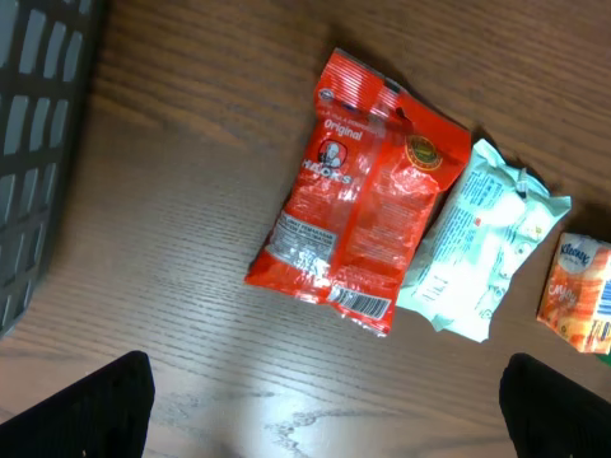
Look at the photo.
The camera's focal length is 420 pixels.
**How far is the red snack bag @ (387, 154) from where the fingertips are? Tell me briefly.**
roughly 0.188 m

**In this image, how far are the gripper's fingertips from the pale green packet @ (497, 220)? Tell me briefly.**
About 0.228 m straight-line.

